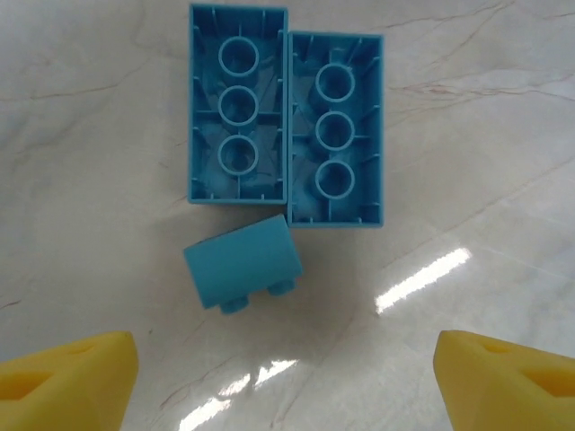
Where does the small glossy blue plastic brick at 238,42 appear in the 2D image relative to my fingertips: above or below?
above
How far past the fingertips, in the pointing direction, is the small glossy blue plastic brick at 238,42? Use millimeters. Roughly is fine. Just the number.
58
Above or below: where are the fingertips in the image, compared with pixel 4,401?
above
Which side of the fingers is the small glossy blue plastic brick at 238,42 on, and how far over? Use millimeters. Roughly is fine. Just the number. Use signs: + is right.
-15
